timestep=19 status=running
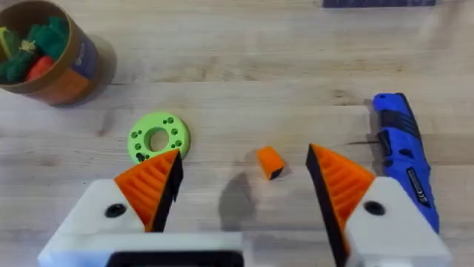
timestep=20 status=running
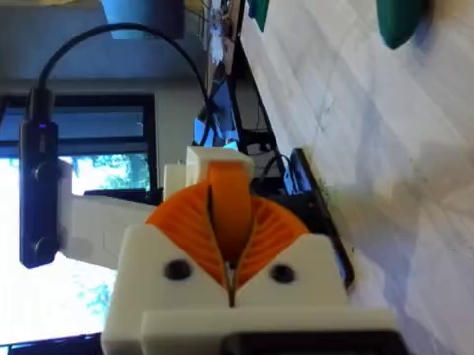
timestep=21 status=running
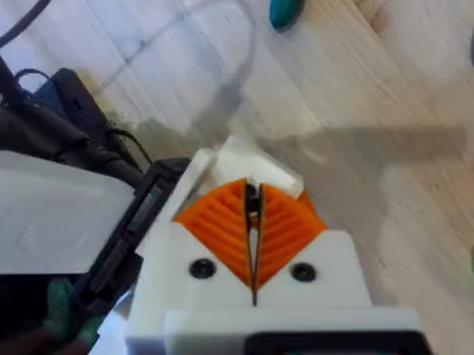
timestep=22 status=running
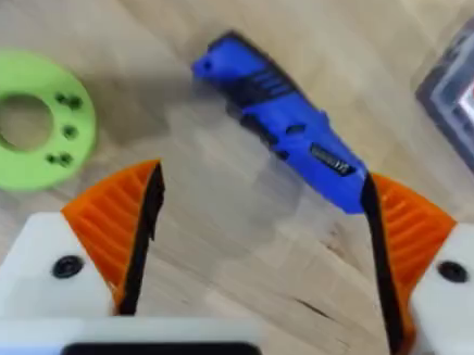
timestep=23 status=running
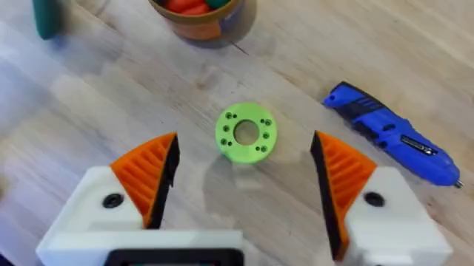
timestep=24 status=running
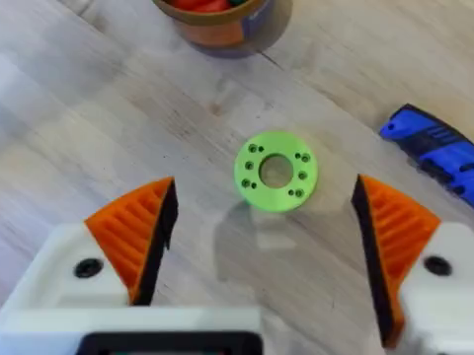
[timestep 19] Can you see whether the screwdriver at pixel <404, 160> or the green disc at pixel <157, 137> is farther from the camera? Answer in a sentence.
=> My answer is the green disc.
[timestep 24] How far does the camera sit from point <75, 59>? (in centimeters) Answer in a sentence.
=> That's 44.5cm.
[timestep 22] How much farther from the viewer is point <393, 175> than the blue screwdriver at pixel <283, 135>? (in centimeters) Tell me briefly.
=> Approximately 9.7cm.
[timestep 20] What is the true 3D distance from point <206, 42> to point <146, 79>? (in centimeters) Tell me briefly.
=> Straight line: 149.7cm.
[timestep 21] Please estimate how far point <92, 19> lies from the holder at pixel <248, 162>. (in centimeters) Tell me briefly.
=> ~31.3cm
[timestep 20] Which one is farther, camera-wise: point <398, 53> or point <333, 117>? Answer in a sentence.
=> Point <333, 117> is deeper.
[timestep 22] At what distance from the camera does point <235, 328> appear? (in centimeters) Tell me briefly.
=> Depth: 9.6cm.
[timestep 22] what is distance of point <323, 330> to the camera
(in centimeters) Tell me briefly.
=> Close to 41.2cm.
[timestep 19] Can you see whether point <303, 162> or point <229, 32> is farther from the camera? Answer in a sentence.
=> The farther one is point <229, 32>.
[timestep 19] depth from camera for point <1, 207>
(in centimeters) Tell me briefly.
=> Maybe 40.8cm.
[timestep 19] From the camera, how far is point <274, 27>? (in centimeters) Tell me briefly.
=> 46.1cm, roughly.
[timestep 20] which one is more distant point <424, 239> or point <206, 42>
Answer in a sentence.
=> That's point <206, 42>.
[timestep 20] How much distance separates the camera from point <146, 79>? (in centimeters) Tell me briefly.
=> About 307.1cm from the camera.
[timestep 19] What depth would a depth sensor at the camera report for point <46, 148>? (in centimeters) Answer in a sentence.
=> I'd estimate 42.9cm.
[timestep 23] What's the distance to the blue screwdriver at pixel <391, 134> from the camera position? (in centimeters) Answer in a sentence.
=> The depth is 36.5cm.
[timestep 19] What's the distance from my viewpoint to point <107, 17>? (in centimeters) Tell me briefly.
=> 49.0cm.
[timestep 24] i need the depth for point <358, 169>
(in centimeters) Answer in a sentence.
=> That's 39.5cm.
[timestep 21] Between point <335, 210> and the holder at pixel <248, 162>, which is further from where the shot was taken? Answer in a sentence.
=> Point <335, 210> is the more distant one.
